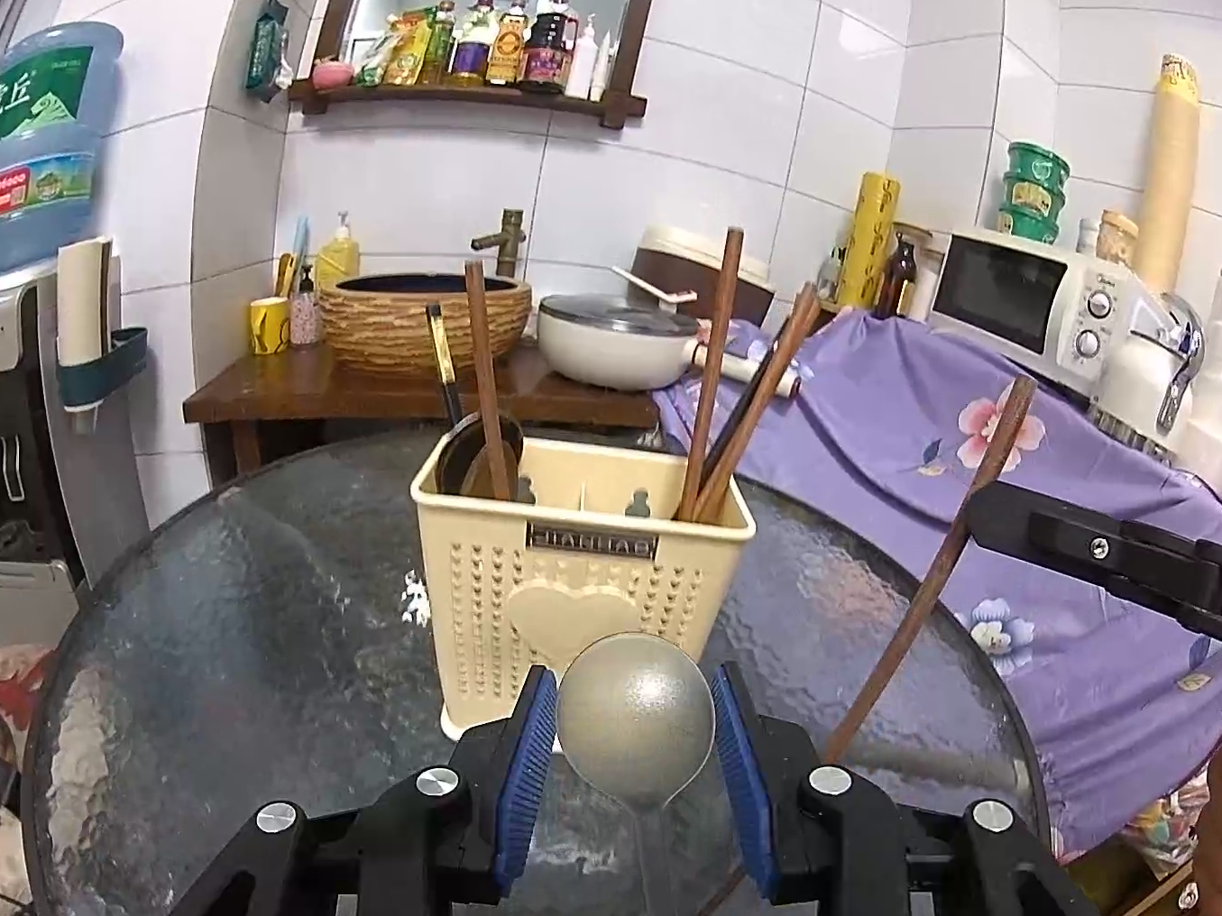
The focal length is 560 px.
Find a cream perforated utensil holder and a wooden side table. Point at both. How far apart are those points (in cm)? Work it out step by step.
Cream perforated utensil holder: pixel (584, 596), depth ≈ 23.5 cm
Wooden side table: pixel (314, 389), depth ≈ 74.1 cm
Gap across the image ≈ 54.6 cm
Depth gap = 74.1 − 23.5 = 50.6 cm
Distance = √(gap across the image² + depth gap²) = √(54.6² + 50.6²) = 74.4 cm
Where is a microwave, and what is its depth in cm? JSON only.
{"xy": [1026, 307], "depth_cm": 76.8}
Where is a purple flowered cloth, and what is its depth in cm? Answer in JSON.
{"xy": [954, 452], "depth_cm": 80.9}
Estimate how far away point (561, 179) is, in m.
1.036
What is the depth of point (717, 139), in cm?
105.8
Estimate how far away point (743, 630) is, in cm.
42.4
